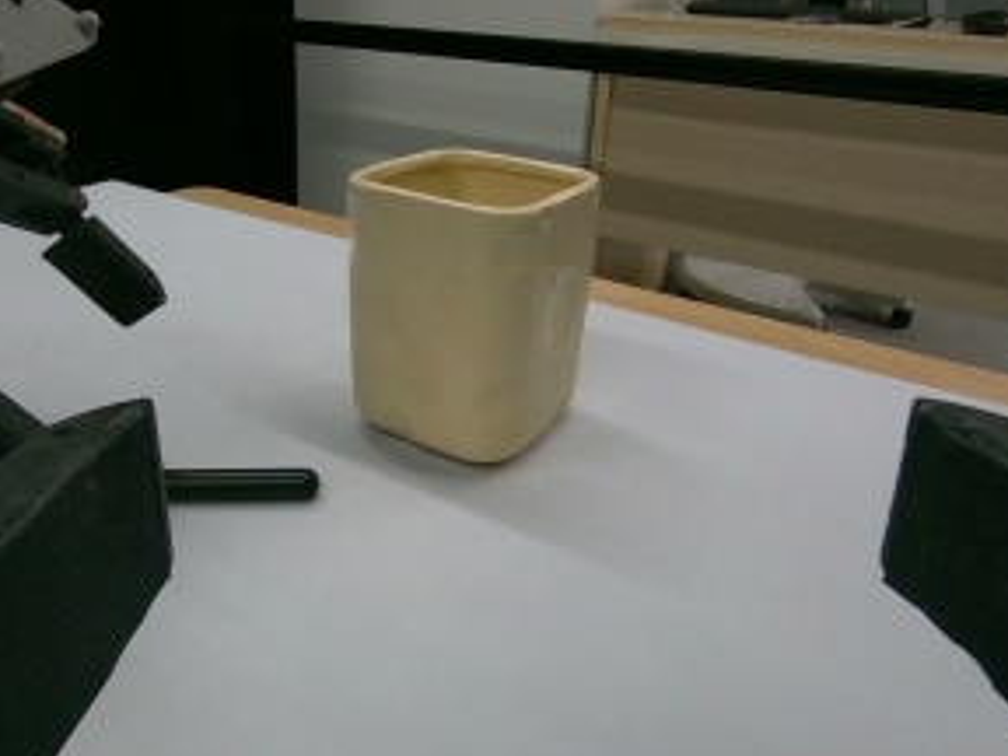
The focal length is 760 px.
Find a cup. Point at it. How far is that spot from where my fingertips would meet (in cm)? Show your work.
Where the fingertips would meet: at (517, 422), depth: about 11.2 cm
Cup: at (470, 218), depth: about 25.7 cm
Ahead = object depth - fingertip depth = 25.7 - 11.2 = 14.5 cm
Right of the fingertips: about -0.4 cm
Down from the fingertips: about -6.0 cm
Total distance = sqrt(ahead^2 + right^2 + down^2) = sqrt(14.5^2 + (-0.4)^2 + (-6.0)^2) = 15.7 cm
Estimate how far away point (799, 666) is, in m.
0.224
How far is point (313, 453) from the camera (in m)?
0.316
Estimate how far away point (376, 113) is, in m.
1.766
